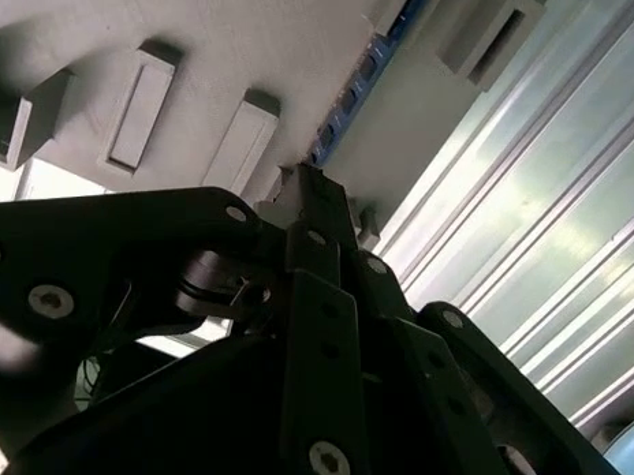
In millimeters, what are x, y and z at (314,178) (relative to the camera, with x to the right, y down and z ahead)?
(-1, -17, 158)

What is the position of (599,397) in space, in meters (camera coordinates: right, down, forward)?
(0.173, 0.099, 0.345)

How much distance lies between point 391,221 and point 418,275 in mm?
37

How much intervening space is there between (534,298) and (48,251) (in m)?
0.278

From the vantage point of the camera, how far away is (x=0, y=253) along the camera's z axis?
0.241 feet

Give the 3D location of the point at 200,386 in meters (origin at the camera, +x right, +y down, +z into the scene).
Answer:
(-0.016, 0.021, 0.074)

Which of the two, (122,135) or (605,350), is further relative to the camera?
(605,350)

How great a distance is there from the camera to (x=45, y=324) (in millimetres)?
67

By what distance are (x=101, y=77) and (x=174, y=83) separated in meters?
0.031

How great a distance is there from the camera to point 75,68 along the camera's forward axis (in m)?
0.224

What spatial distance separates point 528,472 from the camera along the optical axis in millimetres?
100

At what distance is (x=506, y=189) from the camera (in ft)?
0.882

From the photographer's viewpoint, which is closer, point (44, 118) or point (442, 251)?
point (44, 118)

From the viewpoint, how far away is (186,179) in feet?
0.830

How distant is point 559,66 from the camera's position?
23.9 cm

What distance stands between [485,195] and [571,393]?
0.156 m

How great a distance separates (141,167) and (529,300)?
0.217 m

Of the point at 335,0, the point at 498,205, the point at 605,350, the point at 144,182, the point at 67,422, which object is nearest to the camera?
the point at 67,422

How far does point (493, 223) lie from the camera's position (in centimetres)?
27.9

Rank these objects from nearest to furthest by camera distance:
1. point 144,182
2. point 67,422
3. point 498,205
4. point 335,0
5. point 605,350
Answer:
point 67,422 → point 335,0 → point 144,182 → point 498,205 → point 605,350

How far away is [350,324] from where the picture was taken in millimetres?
94

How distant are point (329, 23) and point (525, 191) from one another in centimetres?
12.6
